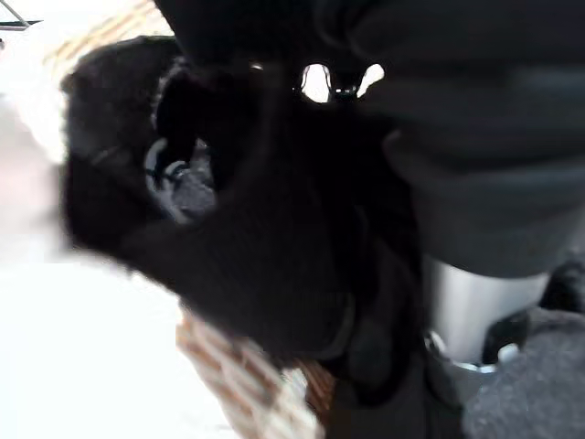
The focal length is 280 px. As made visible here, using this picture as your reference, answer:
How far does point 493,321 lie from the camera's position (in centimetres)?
9.1

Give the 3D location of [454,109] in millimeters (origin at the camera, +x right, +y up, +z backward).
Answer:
(29, 24, -54)

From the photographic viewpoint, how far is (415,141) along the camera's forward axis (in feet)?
0.22

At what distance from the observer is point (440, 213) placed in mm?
74

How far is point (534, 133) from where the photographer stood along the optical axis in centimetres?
5.2

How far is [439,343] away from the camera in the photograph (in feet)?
0.34

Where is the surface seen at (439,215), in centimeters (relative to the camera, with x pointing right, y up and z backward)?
(3.7, 0.5, -7.5)

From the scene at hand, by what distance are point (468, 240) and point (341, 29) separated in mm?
59

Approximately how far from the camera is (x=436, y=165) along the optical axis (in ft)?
0.21

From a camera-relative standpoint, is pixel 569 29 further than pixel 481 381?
No

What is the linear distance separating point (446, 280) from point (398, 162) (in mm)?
40

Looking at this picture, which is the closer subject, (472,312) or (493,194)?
(493,194)

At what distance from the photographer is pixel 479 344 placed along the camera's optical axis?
97 millimetres

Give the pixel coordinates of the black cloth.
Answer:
(275,257)

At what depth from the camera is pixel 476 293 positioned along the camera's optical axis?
0.09 meters

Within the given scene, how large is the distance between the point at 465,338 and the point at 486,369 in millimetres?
17

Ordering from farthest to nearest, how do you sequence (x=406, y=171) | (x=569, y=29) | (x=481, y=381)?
(x=481, y=381)
(x=406, y=171)
(x=569, y=29)

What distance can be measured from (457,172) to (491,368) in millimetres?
79
